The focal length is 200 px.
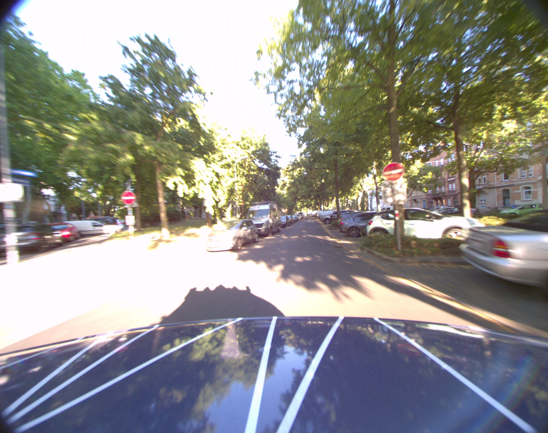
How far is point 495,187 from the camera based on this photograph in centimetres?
3647

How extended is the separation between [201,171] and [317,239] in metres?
8.71

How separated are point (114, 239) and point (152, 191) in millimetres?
3806

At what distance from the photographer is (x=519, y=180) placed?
32.6 meters

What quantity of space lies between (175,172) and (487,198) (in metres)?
54.6

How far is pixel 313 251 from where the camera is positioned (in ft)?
29.3

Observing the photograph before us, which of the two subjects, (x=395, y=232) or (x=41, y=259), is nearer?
(x=395, y=232)

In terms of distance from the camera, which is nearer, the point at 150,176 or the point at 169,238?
the point at 169,238

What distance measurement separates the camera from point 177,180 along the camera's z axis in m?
9.43

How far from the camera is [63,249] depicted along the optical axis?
36.2 feet

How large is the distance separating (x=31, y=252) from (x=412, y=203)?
80.6m

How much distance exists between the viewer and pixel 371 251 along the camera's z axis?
7159mm

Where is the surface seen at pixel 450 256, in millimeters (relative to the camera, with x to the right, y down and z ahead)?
(5004, 1120, 5519)

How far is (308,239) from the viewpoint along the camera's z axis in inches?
507

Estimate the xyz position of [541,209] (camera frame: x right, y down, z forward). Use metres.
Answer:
(24.02, -0.64, 17.45)

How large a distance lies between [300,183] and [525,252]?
28386 millimetres

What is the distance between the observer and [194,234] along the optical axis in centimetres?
1431

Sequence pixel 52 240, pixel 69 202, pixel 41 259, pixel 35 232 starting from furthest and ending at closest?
pixel 69 202
pixel 52 240
pixel 35 232
pixel 41 259

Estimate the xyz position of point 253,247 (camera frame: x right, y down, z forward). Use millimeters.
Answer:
(-1121, 1694, 10680)

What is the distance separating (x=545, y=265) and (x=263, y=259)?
21.4 feet

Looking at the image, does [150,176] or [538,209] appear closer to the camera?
[150,176]

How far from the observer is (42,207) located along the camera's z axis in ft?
182

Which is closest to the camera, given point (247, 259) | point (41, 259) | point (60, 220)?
point (247, 259)
